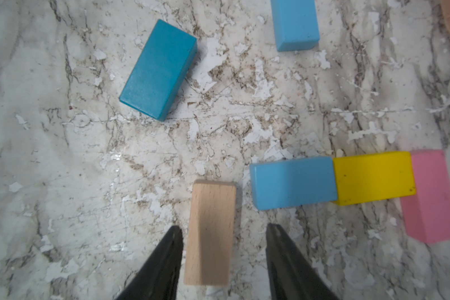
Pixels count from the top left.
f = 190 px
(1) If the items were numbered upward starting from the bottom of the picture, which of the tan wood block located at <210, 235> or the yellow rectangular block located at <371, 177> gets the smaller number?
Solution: The tan wood block.
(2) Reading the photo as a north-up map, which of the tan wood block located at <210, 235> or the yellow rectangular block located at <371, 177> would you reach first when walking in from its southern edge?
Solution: The tan wood block.
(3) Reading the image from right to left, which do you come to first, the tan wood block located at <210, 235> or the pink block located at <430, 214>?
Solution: The pink block.
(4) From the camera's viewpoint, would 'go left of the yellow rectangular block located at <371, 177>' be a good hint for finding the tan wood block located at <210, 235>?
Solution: Yes.
